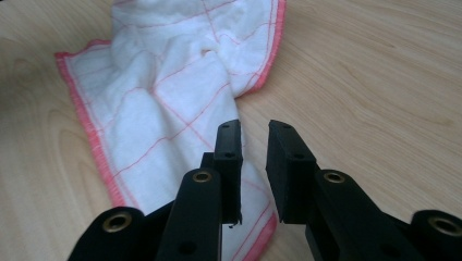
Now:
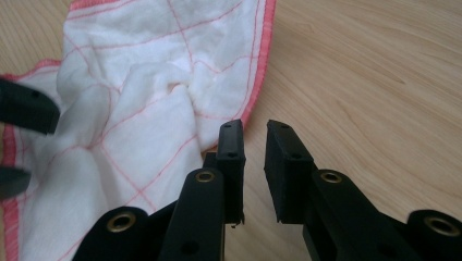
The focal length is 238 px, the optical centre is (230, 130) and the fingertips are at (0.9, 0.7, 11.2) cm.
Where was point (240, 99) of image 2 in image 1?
[261, 58]
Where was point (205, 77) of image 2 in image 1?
[229, 46]
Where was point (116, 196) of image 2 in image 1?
[171, 126]
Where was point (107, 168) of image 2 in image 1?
[161, 106]
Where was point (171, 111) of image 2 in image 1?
[207, 66]
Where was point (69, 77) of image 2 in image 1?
[122, 46]
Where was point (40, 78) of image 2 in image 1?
[93, 54]
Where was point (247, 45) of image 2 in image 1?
[266, 14]
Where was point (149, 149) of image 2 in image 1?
[192, 94]
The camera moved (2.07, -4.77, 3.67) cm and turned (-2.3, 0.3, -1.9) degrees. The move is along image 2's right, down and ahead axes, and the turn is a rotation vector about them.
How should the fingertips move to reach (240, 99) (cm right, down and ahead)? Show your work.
Match in image 1: (261, 58)
Lens distortion: small
Without the rotation = (261, 58) rotated by (2.3, -0.3, 1.9) degrees = (263, 49)
Disparity in y = 49 − 99 = -50 px
Pixels from centre = 49 − 130 = -81 px
Depth = (focal length × move down − pixels from centre × move ahead) ÷ disparity = (238 × (-4.77) − (-81) × 3.67) ÷ (-50) = (-1135.26 − (-297.27)) ÷ (-50) = -837.99 ÷ (-50) = 16.8 cm
Right of the camera = (x − centre x) × depth ÷ focal length = (240 − 230) × 16.8 ÷ 238 = 0.7 cm
Down from the camera = (y − centre y) × depth ÷ focal length = (99 − 130) × 16.8 ÷ 238 = -2.2 cm
From the fingertips = (right, down, depth) − fingertips = (0.7, -2.2, 16.8) − (0.9, 0.7, 11.2) = (-0.2, -2.9, 5.6) cm
Between the fingers? no
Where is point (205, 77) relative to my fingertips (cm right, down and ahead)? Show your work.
Match in image 1: (229, 46)
Lens distortion: small
Without the rotation = (229, 46) rotated by (2.3, -0.3, 1.9) degrees = (231, 35)
Disparity in y = 35 − 77 = -42 px
Pixels from centre = 35 − 130 = -95 px
Depth = (focal length × move down − pixels from centre × move ahead) ÷ disparity = (238 × (-4.77) − (-95) × 3.67) ÷ (-42) = (-1135.26 − (-348.65)) ÷ (-42) = -786.61 ÷ (-42) = 18.7 cm
Right of the camera = (x − centre x) × depth ÷ focal length = (205 − 230) × 18.7 ÷ 238 = -2.0 cm
Down from the camera = (y − centre y) × depth ÷ focal length = (77 − 130) × 18.7 ÷ 238 = -4.2 cm
From the fingertips = (right, down, depth) − fingertips = (-2.0, -4.2, 18.7) − (0.9, 0.7, 11.2) = (-2.9, -4.9, 7.5) cm
Between the fingers? no
